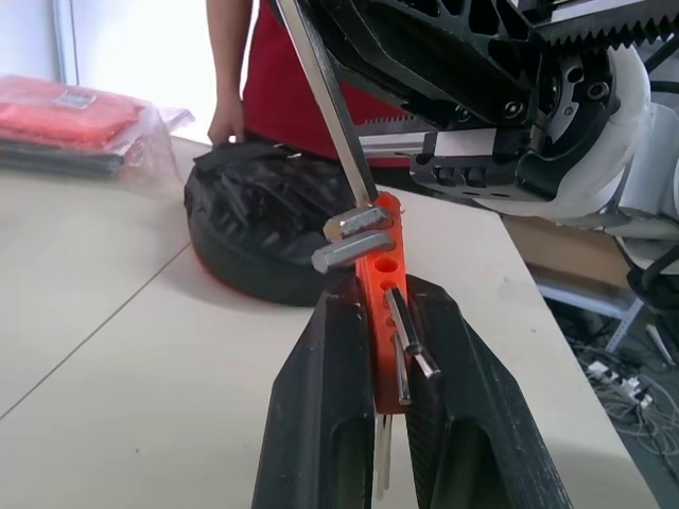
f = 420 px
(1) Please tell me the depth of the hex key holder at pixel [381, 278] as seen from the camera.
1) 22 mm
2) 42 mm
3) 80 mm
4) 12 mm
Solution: 3
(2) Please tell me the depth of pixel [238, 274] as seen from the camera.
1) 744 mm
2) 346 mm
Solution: 2
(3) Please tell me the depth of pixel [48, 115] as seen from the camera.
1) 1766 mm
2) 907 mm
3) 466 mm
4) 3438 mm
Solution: 3
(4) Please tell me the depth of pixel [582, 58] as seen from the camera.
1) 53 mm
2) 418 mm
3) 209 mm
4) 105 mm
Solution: 4
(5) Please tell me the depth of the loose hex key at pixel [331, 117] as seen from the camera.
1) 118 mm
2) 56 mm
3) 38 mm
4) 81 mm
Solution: 4
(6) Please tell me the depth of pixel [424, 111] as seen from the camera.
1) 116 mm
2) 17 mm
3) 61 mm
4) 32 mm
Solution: 1
